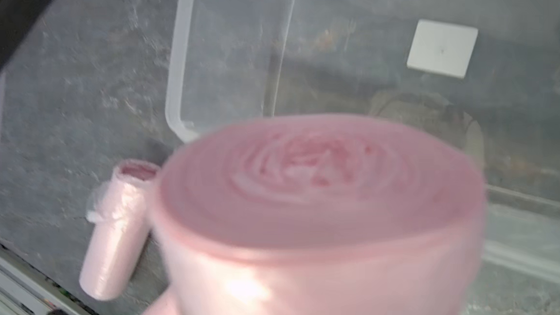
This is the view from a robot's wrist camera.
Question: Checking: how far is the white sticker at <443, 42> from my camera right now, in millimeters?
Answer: 227 mm

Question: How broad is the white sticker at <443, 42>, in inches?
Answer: 1.6 in

